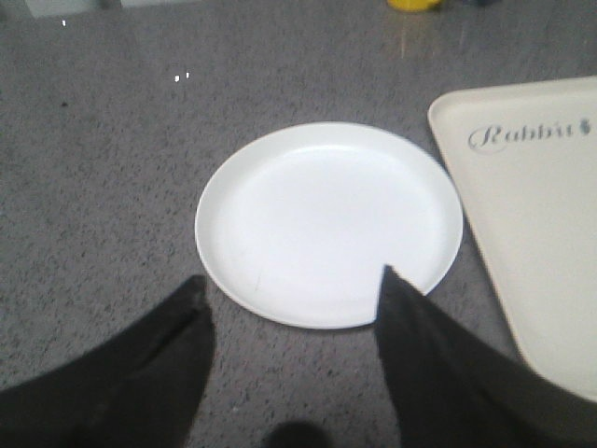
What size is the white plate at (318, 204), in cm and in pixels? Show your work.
True size ≈ 18.1 cm
Edges: (195, 225), (462, 225)
Size in pixels = 462 - 195 = 267 px
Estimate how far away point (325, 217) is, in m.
0.340
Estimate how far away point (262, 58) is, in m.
0.493
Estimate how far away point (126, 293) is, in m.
0.312
